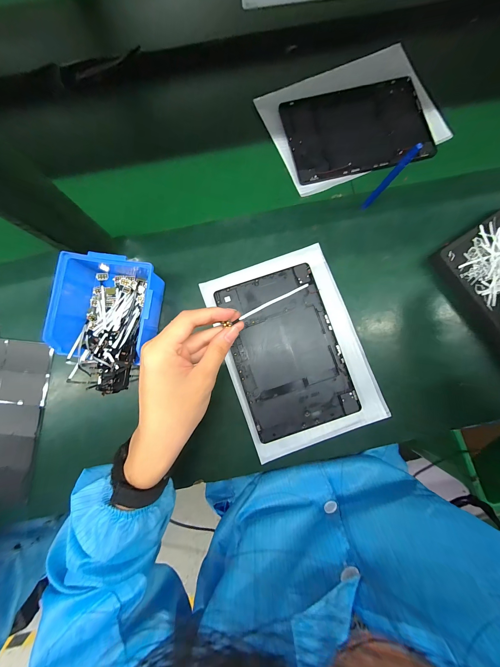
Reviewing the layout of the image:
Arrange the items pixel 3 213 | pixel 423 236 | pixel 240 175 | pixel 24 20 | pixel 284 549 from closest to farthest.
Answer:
pixel 3 213 → pixel 284 549 → pixel 423 236 → pixel 240 175 → pixel 24 20

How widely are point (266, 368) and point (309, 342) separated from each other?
7.6 centimetres

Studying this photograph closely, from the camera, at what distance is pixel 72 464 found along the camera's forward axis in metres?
0.342

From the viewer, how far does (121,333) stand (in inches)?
13.12

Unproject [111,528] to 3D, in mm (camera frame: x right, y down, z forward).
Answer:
(-130, 182, 220)

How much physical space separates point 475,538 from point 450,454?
362 millimetres

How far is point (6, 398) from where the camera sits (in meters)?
0.351

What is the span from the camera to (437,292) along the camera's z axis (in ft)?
1.242

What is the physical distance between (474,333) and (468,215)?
0.179m

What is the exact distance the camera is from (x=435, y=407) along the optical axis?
1.685 ft

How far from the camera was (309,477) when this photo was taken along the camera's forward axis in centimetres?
37.6

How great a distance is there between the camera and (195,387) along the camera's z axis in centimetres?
21.3

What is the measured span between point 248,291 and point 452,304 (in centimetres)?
31.9

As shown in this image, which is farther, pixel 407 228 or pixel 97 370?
pixel 407 228

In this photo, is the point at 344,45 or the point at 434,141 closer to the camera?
the point at 434,141

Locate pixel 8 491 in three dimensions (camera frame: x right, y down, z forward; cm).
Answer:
(-35.4, 23.1, 34.6)

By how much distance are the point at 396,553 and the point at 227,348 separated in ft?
0.953

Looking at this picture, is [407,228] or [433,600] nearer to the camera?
[433,600]

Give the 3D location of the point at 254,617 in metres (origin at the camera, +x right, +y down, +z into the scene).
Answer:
(0.005, 0.285, 0.237)

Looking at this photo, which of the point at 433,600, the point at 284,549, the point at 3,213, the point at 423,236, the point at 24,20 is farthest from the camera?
the point at 24,20

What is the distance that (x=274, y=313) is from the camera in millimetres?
362

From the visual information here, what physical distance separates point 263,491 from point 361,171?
54.8 cm

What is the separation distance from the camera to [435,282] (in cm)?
37.5
